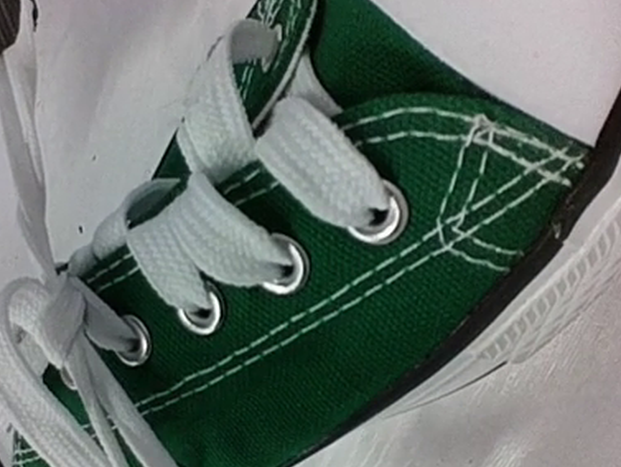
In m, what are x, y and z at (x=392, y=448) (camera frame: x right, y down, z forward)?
(0.020, 0.049, 0.124)

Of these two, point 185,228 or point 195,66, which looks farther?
point 195,66

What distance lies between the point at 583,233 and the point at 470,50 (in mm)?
29

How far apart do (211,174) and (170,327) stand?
27 millimetres

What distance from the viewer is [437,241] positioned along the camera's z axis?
0.076 meters

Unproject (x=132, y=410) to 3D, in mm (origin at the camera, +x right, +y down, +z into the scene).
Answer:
(-29, 29, 87)

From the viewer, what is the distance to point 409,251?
78 millimetres

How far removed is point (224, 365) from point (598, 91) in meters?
0.071

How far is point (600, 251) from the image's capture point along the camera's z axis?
76 millimetres

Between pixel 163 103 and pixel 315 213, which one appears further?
pixel 163 103

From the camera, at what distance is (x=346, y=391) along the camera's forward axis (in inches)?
3.49

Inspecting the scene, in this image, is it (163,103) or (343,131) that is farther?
(163,103)

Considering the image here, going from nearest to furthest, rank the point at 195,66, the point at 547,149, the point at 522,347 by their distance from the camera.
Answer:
the point at 547,149 → the point at 522,347 → the point at 195,66

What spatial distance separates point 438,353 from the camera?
0.084m

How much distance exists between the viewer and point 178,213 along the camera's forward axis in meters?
0.086

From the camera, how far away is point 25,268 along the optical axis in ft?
0.788

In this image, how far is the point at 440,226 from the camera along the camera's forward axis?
0.248 ft

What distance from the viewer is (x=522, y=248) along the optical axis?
74mm

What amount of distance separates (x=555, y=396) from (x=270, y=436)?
57 mm

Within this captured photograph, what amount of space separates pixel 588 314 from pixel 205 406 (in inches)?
2.91

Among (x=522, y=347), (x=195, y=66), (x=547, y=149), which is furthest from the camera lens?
(x=195, y=66)

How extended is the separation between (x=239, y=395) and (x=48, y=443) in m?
0.034

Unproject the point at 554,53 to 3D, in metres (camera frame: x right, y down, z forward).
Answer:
(0.033, -0.025, 0.069)
